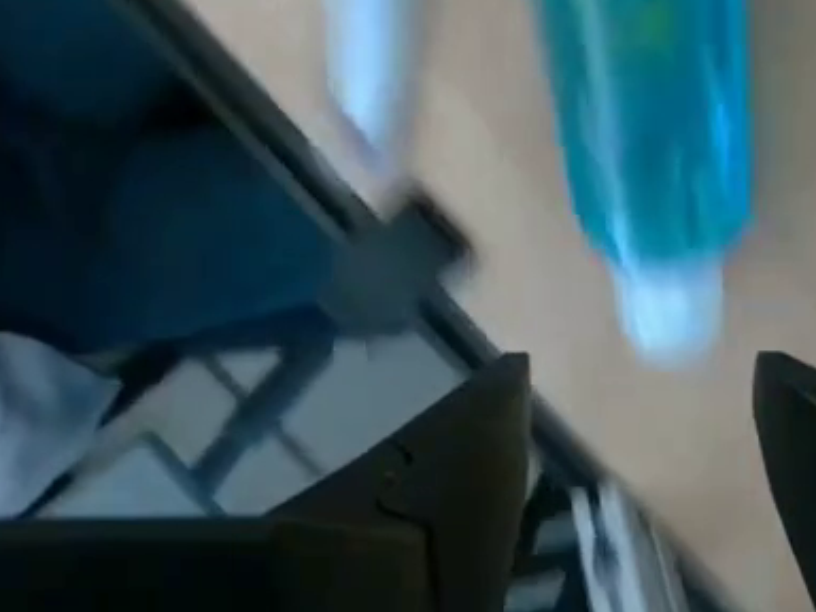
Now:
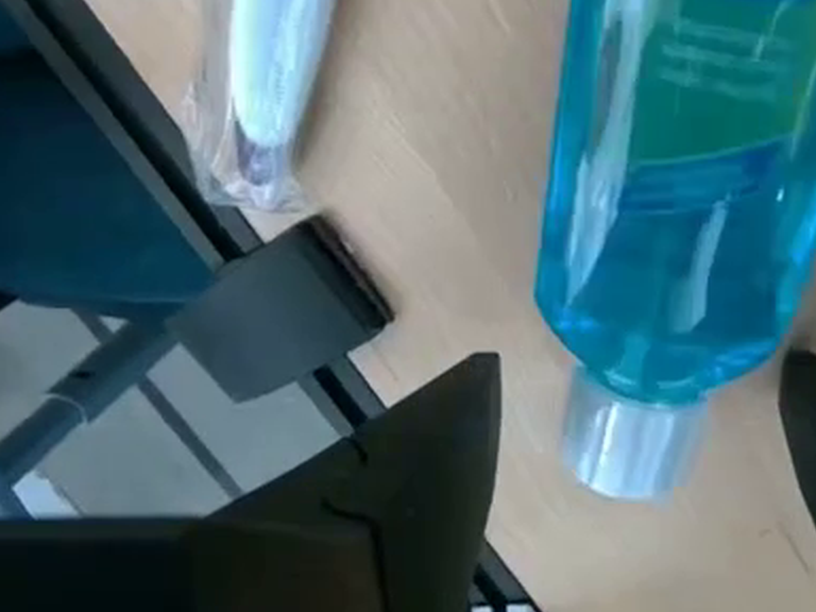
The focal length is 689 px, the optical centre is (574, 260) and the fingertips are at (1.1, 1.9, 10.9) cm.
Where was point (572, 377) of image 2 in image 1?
[610, 267]
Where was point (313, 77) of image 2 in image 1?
[407, 90]
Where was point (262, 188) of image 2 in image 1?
[380, 179]
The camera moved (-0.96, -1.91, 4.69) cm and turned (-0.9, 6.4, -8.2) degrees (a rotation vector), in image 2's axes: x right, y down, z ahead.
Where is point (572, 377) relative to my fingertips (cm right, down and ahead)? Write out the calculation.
Match in image 1: (610, 267)
Lens distortion: small
Corrected for the turn = (610, 267) rotated by (0.9, -6.4, 8.2) degrees = (533, 256)
Disparity in y = 256 - 377 = -121 px
Pixels from centre = 256 - 260 = -4 px
Depth = (focal length * move down - pixels from centre * move ahead) / disparity = (689 * (-1.91) - (-4) * 4.69) / (-121) = (-1315.99 - (-18.76)) / (-121) = -1297.23 / (-121) = 10.7 cm
Right of the camera = (x - centre x) * depth / focal length = (572 - 574) * 10.7 / 689 = 0.0 cm
Down from the camera = (y - centre y) * depth / focal length = (377 - 260) * 10.7 / 689 = 1.8 cm
From the fingertips = (right, down, depth) - fingertips = (0.0, 1.8, 10.7) - (1.1, 1.9, 10.9) = (-1.1, -0.1, -0.2) cm
If I closed now, would that point be between the fingertips? yes
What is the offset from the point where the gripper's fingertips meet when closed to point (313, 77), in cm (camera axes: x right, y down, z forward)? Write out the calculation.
Match in image 1: (407, 90)
Lens distortion: small
Corrected for the turn = (407, 90) rotated by (0.9, -6.4, 8.2) degrees = (350, 44)
Disparity in x = 350 - 313 = 37 px
Pixels from centre = 350 - 574 = -224 px
Depth = (focal length * move right - pixels from centre * move ahead) / disparity = (689 * (-0.96) - (-224) * 4.69) / 37 = (-661.44 - (-1050.56)) / 37 = 389.12 / 37 = 10.5 cm
Right of the camera = (x - centre x) * depth / focal length = (313 - 574) * 10.5 / 689 = -4.0 cm
Down from the camera = (y - centre y) * depth / focal length = (77 - 260) * 10.5 / 689 = -2.8 cm
From the fingertips = (right, down, depth) - fingertips = (-4.0, -2.8, 10.5) - (1.1, 1.9, 10.9) = (-5.1, -4.7, -0.4) cm
If I closed now, would that point be between the fingertips? no
